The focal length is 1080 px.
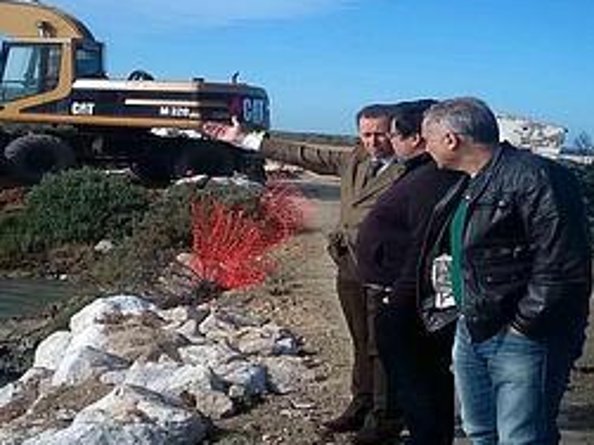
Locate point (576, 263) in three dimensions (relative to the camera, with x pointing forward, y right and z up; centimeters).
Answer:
(403, 104, -15)

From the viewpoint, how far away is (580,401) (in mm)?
7589

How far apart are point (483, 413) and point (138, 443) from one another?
1.98m

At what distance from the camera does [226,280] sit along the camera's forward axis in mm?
13615

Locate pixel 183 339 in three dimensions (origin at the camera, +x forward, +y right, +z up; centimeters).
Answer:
(928, -98, -101)

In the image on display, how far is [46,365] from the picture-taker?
9977 millimetres

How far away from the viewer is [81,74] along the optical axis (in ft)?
73.9

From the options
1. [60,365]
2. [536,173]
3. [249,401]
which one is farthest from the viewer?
[60,365]

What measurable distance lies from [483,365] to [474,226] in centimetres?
66

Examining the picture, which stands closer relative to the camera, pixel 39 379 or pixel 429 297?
pixel 429 297

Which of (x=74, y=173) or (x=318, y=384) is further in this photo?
(x=74, y=173)

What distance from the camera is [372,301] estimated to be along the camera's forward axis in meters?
5.50

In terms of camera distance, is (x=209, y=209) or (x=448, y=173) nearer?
(x=448, y=173)

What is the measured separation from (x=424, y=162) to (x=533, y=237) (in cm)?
144

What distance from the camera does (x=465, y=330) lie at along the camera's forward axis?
175 inches

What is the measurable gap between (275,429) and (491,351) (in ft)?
8.11

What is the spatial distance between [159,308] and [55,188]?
8870mm

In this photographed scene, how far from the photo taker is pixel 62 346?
10234mm

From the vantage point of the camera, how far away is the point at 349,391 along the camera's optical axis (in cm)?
747

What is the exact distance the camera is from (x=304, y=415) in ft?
22.2

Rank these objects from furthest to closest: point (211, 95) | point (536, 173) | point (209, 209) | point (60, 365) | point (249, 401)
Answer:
point (211, 95)
point (209, 209)
point (60, 365)
point (249, 401)
point (536, 173)

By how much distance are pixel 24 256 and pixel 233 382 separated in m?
12.7

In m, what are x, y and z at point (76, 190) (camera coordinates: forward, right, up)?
(19.43, -3.99, 0.58)
